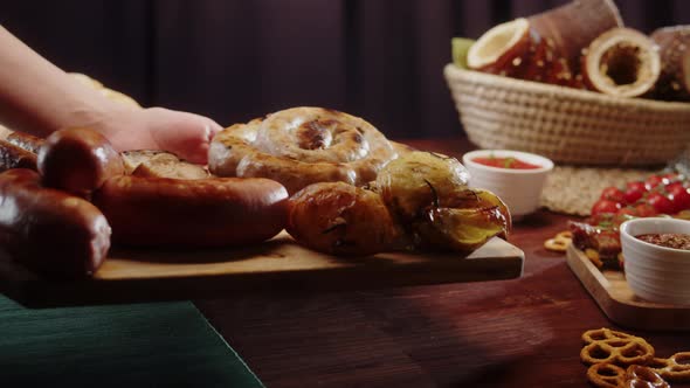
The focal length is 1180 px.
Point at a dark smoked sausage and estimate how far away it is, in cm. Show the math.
Position in the image: (193, 210)
Endpoints: (92, 201), (287, 210)
Size in pixels = √((287 − 92)² + (210 − 201)²) = 195 px
True size ≈ 11.6 cm
Distance from the camera = focal length × true size ÷ size in pixels = 1180 × 11.6 ÷ 195 = 70.2 cm
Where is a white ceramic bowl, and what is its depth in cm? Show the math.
Position in the image: (510, 179)
Endpoints: (462, 159), (540, 191)
Size in pixels = √((540 − 462)² + (191 − 159)²) = 84 px
True size ≈ 7.5 cm
Distance from the camera = focal length × true size ÷ size in pixels = 1180 × 7.5 ÷ 84 = 105.4 cm
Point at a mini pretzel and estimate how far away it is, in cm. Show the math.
Position in the image: (618, 351)
Endpoints: (580, 353), (653, 350)
Size in pixels = √((653 − 580)² + (353 − 350)²) = 73 px
True size ≈ 4.6 cm
Distance from the camera = focal length × true size ÷ size in pixels = 1180 × 4.6 ÷ 73 = 74.4 cm
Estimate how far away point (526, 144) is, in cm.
125.7
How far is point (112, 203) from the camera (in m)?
0.695
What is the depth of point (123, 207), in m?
0.693
